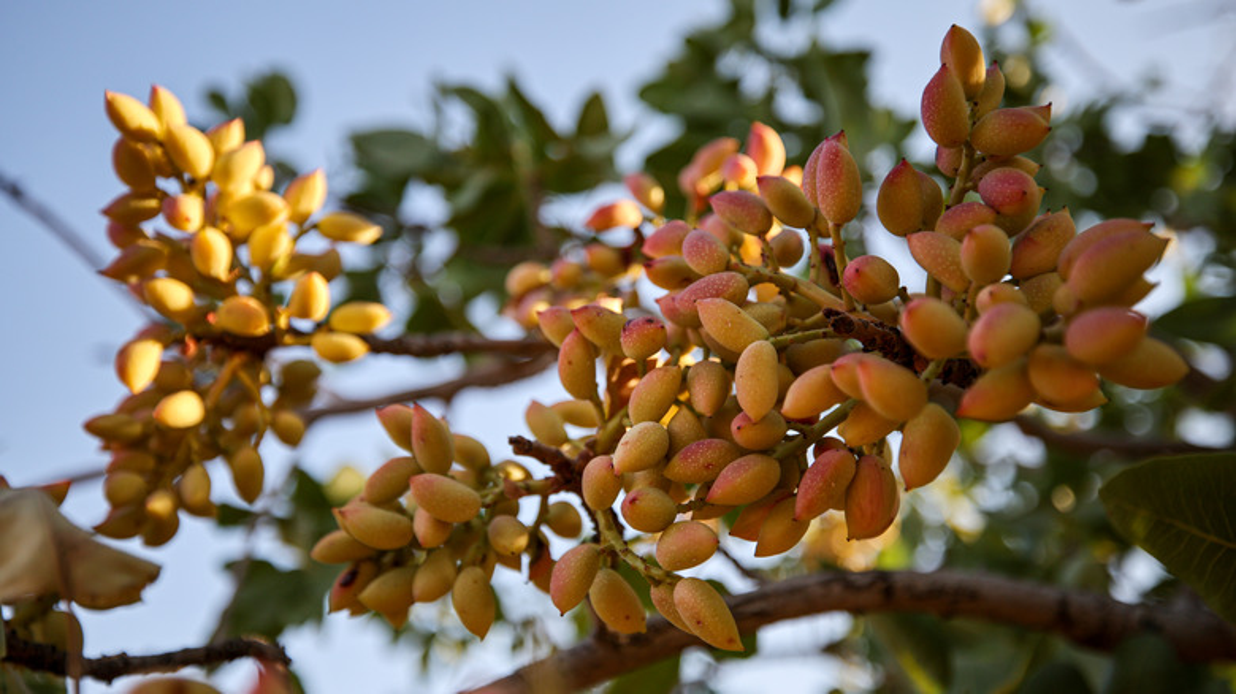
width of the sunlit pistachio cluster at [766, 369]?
10.0 centimetres.
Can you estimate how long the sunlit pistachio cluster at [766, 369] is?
21.8 centimetres.
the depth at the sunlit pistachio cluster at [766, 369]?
30.5 centimetres.
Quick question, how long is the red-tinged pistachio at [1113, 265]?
2.3 centimetres.
